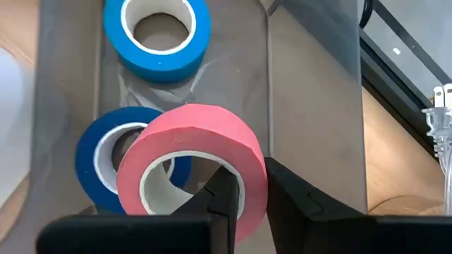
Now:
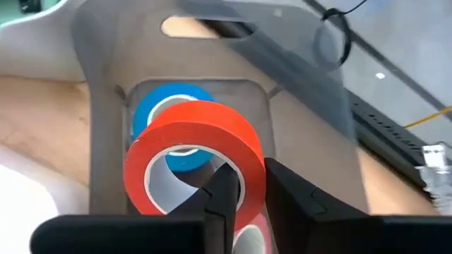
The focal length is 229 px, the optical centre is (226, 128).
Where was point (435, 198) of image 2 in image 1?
[437, 143]
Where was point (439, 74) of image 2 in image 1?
out of view
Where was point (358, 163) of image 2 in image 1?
[359, 101]
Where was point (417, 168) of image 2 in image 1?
[423, 111]
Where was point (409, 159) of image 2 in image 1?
[417, 101]
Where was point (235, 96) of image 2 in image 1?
[228, 8]
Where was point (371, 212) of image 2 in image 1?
[364, 155]
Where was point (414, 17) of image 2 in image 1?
out of view
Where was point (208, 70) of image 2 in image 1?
out of view
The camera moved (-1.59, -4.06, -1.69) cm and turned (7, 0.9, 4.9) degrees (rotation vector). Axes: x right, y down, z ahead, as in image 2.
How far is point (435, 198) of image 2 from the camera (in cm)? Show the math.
Match in image 1: (437, 143)
Lens distortion: small
Without the rotation = (437, 143) rotated by (-7, -0.9, -4.9) degrees = (434, 153)
Parallax in y = 153 - 198 = -45 px
Pixels from centre = 153 - 128 = 25 px
Depth = (focal length * move down - pixels from centre * move ahead) / parallax = (229 * (-4.06) - 25 * (-1.69)) / (-45) = (-929.74 - (-42.25)) / (-45) = -887.49 / (-45) = 19.7 cm
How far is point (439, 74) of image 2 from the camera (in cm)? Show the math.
Match in image 1: out of view, so can't triangulate
Depth ~ 157.8 cm
